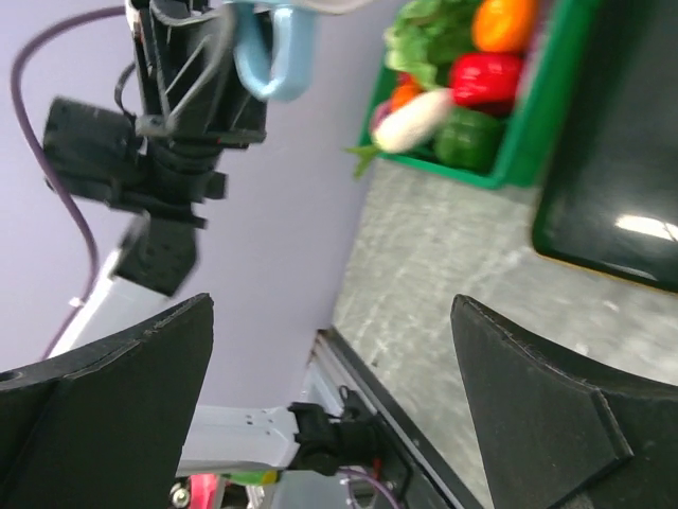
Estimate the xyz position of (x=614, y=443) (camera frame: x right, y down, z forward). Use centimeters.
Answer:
(3.8, 2.7, 5.8)

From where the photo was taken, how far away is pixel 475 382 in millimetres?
122

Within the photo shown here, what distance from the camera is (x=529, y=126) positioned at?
1.370ft

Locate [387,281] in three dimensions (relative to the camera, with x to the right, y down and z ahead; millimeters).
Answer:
(67, 49, 698)

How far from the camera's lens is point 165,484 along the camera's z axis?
0.110 metres

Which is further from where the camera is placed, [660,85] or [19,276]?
[19,276]

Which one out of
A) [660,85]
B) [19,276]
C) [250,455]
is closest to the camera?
[660,85]

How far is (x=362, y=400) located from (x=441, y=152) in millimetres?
424

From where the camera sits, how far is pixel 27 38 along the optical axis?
22.95 inches

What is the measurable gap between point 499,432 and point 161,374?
3.41 inches

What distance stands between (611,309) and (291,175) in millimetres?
571

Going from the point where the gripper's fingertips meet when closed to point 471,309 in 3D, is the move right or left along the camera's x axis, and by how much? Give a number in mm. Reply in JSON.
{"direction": "right", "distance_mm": 43}

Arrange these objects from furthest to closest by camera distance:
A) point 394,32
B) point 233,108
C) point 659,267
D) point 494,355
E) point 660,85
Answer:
point 394,32 > point 660,85 > point 659,267 > point 233,108 > point 494,355

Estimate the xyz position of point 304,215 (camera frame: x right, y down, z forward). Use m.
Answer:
(-0.082, -0.071, 0.813)

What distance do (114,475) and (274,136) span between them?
717mm

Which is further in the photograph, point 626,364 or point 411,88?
point 411,88

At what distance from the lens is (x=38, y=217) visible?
0.646 meters

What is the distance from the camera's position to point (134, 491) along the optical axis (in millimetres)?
94

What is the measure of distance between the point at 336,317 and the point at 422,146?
406 mm

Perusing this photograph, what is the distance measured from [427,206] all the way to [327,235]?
26.7 centimetres

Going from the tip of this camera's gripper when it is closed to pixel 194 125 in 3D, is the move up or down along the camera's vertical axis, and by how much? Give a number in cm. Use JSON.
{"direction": "up", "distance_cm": 9.3}

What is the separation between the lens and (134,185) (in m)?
0.319

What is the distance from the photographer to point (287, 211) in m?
0.798

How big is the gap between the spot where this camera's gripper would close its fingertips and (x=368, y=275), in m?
0.615

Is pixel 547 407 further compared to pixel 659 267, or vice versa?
pixel 659 267

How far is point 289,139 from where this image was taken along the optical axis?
76.3 centimetres

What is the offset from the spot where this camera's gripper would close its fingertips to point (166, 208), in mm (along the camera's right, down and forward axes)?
(-143, -55, 193)
